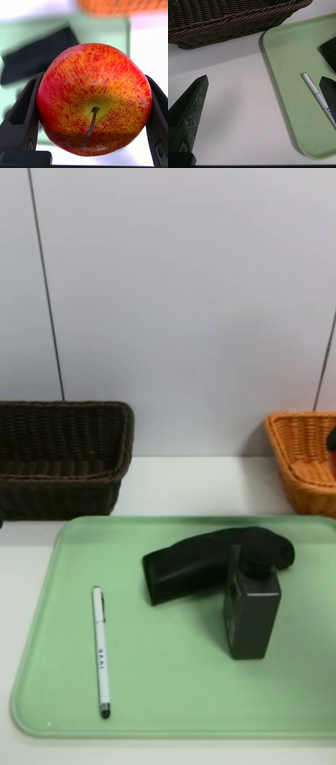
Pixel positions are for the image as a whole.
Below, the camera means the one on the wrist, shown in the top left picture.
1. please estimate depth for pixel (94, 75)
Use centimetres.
approx. 7.9cm
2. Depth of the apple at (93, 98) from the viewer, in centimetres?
approx. 8.1cm
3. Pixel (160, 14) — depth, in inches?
approx. 10.9in
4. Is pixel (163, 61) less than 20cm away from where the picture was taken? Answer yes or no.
no
